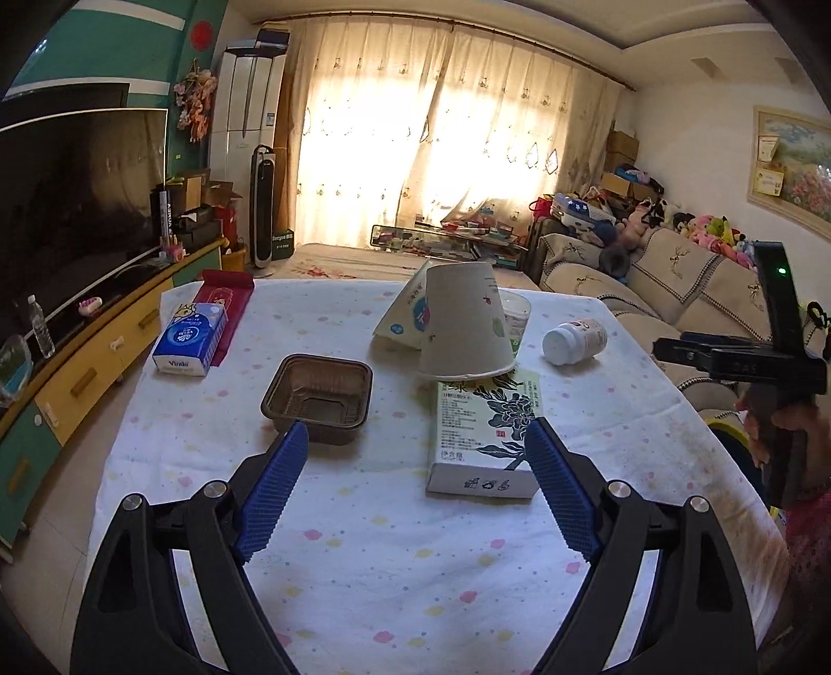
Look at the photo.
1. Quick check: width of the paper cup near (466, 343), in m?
0.058m
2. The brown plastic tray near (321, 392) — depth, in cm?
24.2cm
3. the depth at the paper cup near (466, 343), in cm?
22.7cm
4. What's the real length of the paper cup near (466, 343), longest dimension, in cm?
8.5cm
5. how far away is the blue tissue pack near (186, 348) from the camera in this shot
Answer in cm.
22.0cm
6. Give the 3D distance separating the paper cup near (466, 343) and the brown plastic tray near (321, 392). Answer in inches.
4.6in
